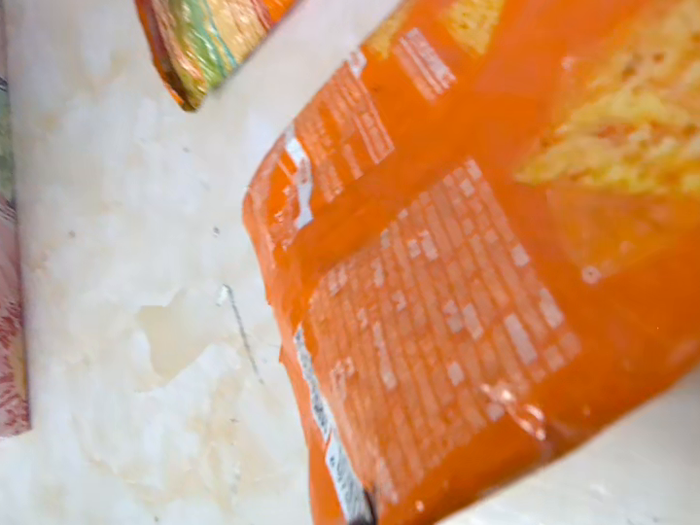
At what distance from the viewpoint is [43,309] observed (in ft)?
1.00

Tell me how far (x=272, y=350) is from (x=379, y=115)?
0.307 feet

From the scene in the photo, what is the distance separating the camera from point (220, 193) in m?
0.23

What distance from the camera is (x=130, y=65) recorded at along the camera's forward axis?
0.27m

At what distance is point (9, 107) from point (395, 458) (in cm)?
30.8

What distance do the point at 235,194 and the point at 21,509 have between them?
0.584 feet

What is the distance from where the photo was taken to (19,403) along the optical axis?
0.998 feet

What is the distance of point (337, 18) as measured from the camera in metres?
0.20

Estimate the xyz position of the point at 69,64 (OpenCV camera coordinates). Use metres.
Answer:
(-0.127, -0.086, 0.298)

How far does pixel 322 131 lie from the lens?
0.17m

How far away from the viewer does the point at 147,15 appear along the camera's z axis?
9.17 inches

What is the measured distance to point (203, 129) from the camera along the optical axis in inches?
9.50

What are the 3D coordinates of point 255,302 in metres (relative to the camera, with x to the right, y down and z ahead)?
(-0.031, 0.011, 0.224)

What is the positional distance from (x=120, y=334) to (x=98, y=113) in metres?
0.09

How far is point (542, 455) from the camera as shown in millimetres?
90

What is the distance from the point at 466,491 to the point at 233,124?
169 millimetres

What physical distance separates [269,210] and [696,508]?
0.393 feet

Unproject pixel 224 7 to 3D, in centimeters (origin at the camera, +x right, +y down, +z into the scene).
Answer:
(-4.1, -8.0, 21.0)
